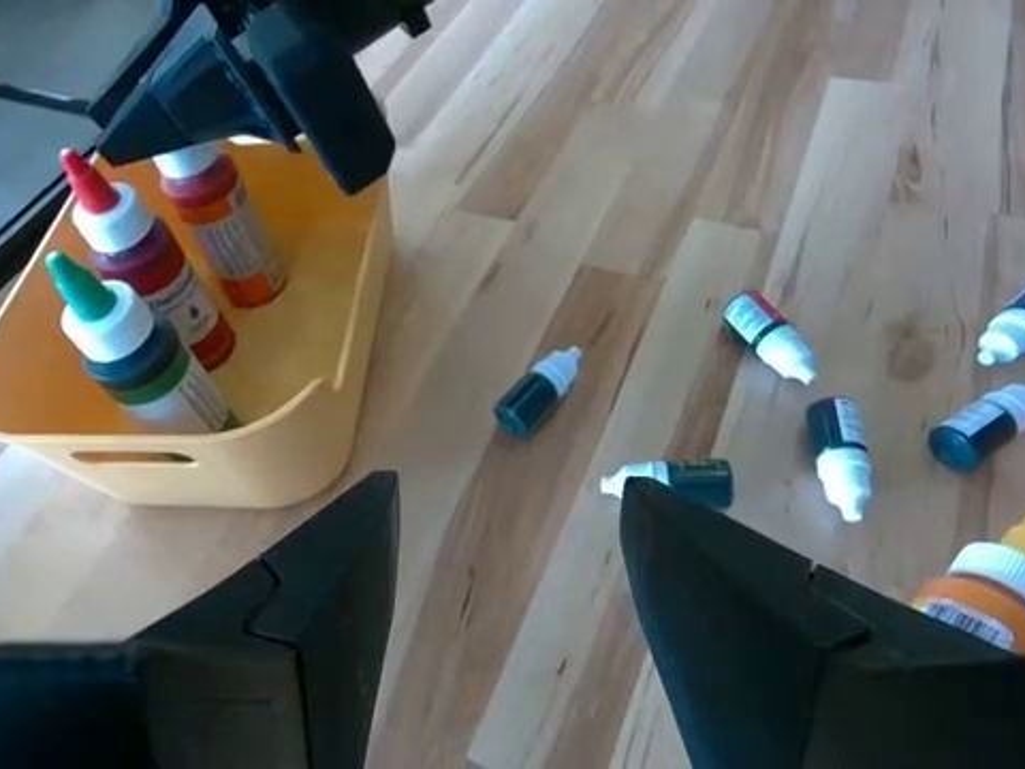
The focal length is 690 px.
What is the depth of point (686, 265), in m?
0.35
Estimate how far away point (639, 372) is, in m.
0.32
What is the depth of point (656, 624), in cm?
9.3
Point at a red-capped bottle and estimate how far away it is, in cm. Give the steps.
Pixel: (139, 257)
Opposite edges: (66, 175), (227, 358)
Size in pixels = √((227 - 66)² + (358 - 175)²) = 244 px
Actual size ≈ 11.0 cm
Distance from the camera = focal length · actual size / size in pixels = 690 · 11.0 / 244 = 31.1 cm
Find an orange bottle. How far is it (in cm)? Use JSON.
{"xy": [998, 594], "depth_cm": 21.1}
